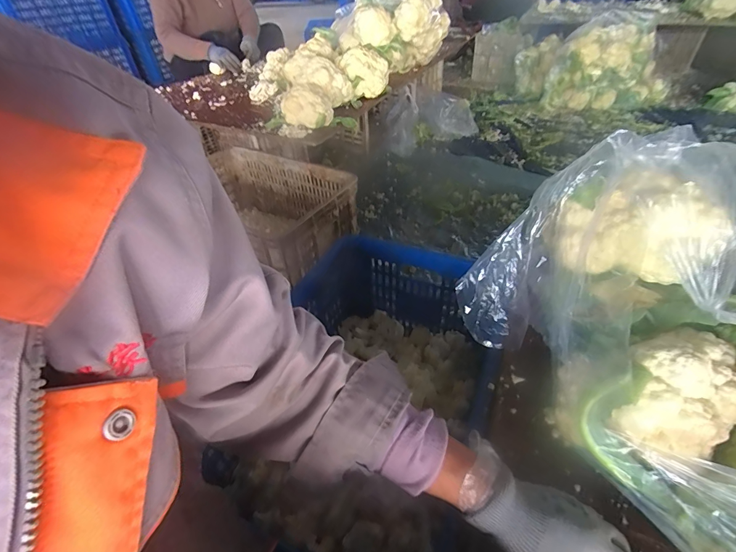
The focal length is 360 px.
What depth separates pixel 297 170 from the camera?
114.2 centimetres

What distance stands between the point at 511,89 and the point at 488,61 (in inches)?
13.89

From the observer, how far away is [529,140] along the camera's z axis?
1.689m

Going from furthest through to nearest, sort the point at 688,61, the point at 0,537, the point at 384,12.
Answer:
the point at 688,61, the point at 384,12, the point at 0,537

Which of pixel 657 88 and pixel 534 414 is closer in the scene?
pixel 534 414

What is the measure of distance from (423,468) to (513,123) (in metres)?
2.065

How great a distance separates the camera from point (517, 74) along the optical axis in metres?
2.261

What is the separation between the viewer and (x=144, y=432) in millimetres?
159

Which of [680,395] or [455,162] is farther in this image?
[455,162]

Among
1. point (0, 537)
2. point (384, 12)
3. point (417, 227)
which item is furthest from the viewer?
point (384, 12)

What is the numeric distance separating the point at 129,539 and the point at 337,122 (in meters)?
1.113

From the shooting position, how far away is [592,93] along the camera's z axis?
1.769 meters

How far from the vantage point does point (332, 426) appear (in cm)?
30.9

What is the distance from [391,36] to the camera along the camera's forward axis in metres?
1.442

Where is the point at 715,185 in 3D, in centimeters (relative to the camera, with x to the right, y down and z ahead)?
(32.8, -8.6, 33.8)

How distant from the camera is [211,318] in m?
0.222

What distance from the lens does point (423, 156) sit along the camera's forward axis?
69.18 inches

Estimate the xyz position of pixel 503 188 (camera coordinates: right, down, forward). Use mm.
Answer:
(526, -340, 1388)

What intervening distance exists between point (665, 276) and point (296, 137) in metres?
0.935

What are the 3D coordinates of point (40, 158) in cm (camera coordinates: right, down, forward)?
(-12.7, -4.6, 13.9)

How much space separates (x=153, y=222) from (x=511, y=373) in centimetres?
45.5

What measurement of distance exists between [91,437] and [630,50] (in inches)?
90.21

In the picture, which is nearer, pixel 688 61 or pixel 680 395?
pixel 680 395
